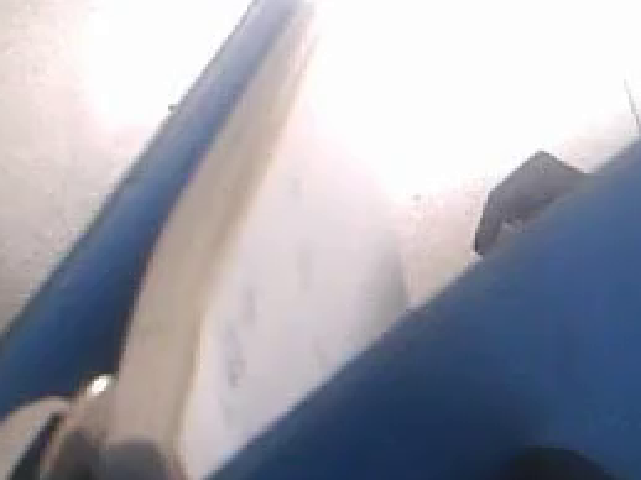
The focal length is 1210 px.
Tell me how far into the scene pixel (134, 1) sits, measured from the camera. Give it in inches. A rough figure will do. Digits only. 10
what is distance of pixel (414, 364) to the camera
Give it in inches. A rough figure will do. Digits only. 4
In terms of distance from the camera, does pixel (342, 407) exceed pixel (602, 248)? No.
